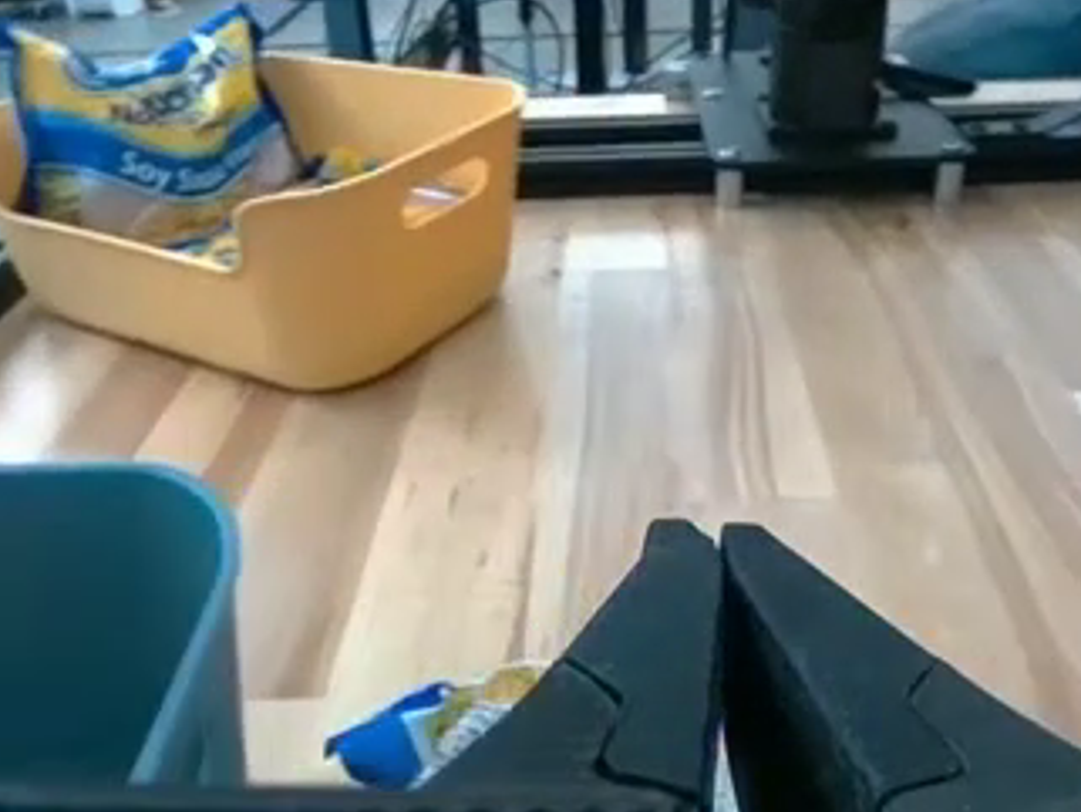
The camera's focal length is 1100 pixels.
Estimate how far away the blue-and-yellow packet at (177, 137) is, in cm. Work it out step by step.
Real size ≈ 10.8 cm
Opposite edges: (24, 146), (286, 131)
Size in the image = √((286 − 24)² + (146 − 131)²) = 262 px
Depth = focal length × real size / size in the image = 1100 × 10.8 / 262 = 45.3 cm
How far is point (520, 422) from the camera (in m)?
0.366
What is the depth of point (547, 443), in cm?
35.3
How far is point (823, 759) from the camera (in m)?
0.069
